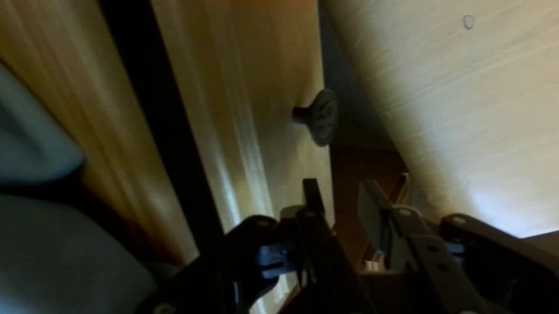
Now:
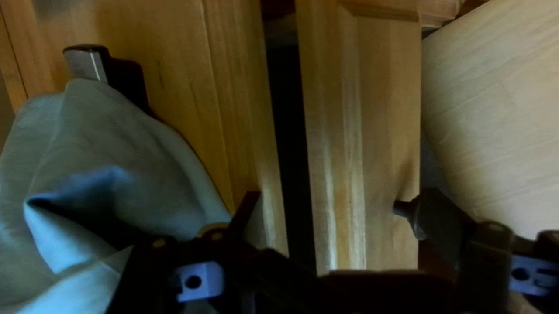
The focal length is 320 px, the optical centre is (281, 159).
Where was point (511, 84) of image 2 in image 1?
out of view
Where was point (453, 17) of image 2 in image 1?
out of view
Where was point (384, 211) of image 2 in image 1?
[281, 121]
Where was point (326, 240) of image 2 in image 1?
[215, 162]
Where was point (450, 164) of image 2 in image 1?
[364, 69]
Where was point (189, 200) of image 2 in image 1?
[5, 135]
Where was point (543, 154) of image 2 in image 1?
[446, 49]
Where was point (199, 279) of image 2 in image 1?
on the gripper
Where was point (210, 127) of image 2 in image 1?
[12, 29]
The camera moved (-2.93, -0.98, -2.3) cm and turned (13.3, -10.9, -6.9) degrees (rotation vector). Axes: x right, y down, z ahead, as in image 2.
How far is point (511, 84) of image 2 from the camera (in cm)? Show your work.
Match in image 1: out of view, so can't triangulate
Estimated depth ~ 34.9 cm
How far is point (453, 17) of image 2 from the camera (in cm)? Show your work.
Match in image 1: out of view, so can't triangulate
Estimated depth ~ 36.4 cm
